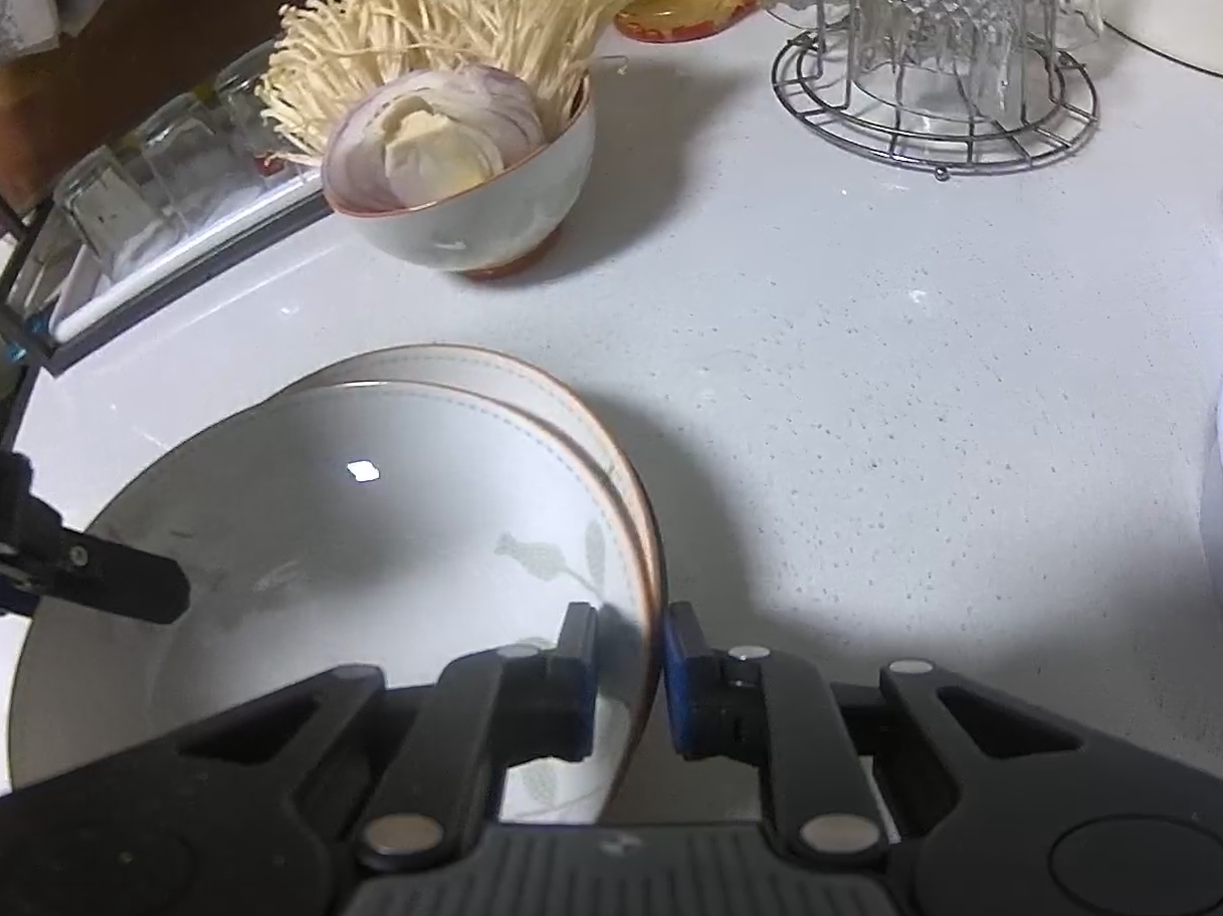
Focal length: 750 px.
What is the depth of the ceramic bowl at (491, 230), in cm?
28.6
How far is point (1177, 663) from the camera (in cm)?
15.9
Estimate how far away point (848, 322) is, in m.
0.25
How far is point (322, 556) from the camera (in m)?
0.20
